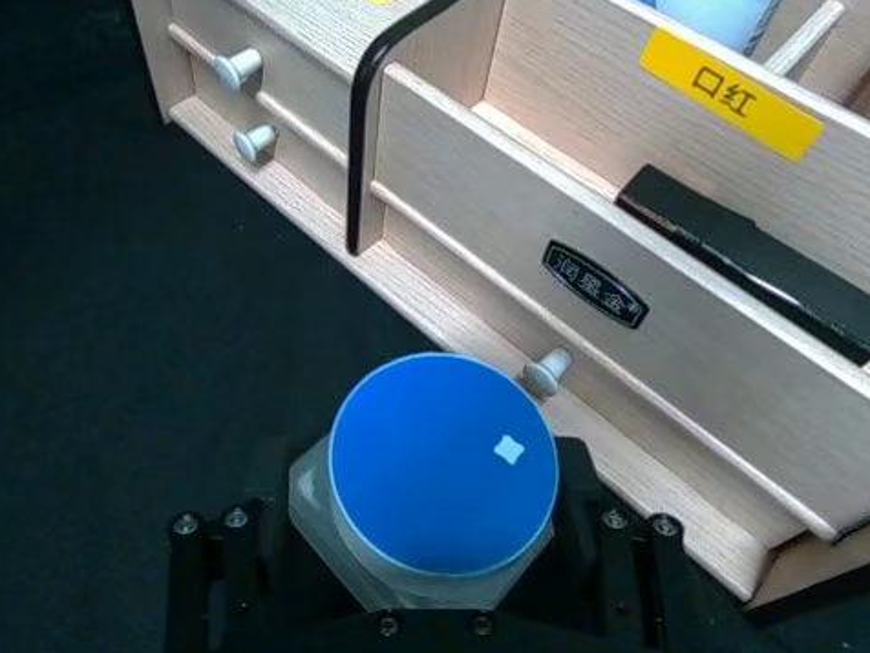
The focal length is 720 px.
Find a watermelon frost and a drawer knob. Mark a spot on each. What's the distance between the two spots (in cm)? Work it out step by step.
Watermelon frost: pixel (441, 474), depth ≈ 16.5 cm
Drawer knob: pixel (545, 374), depth ≈ 21.5 cm
Offset across the image ≈ 3.7 cm
Depth offset = 21.5 − 16.5 = 5.0 cm
Total distance = √(offset across the image² + depth offset²) = √(3.7² + 5.0²) = 6.2 cm
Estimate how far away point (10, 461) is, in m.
0.215
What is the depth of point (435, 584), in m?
0.157
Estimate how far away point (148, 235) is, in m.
0.268
